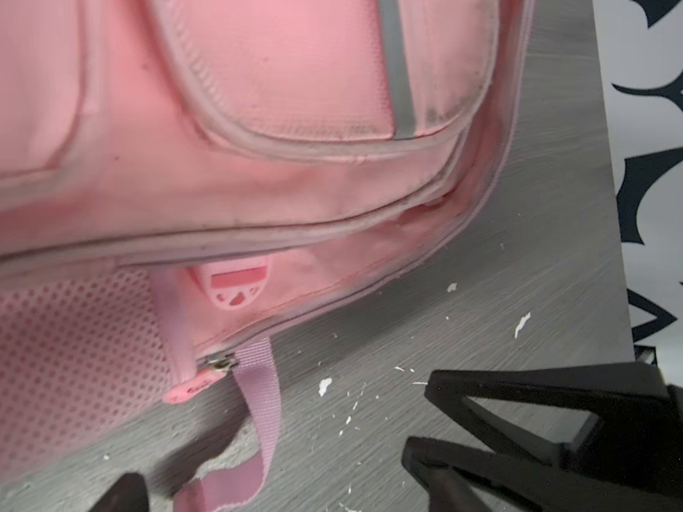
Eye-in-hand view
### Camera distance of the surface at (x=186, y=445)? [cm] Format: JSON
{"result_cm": 17.4}

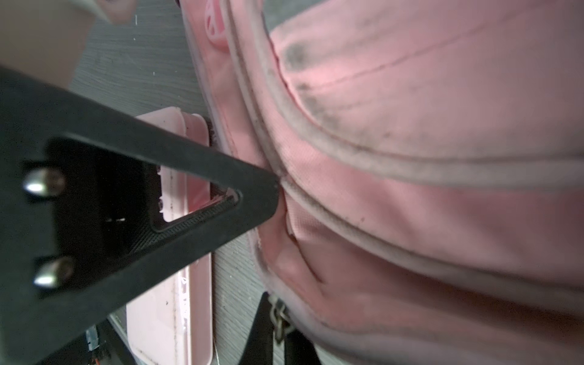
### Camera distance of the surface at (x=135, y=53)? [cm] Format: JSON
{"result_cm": 22.2}

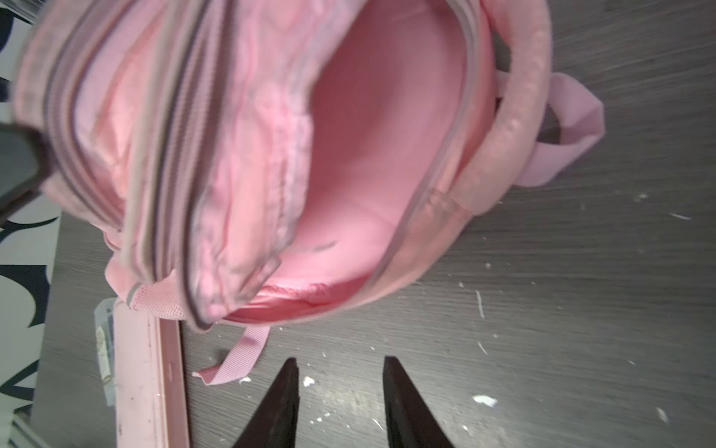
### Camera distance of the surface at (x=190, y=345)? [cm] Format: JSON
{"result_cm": 28.7}

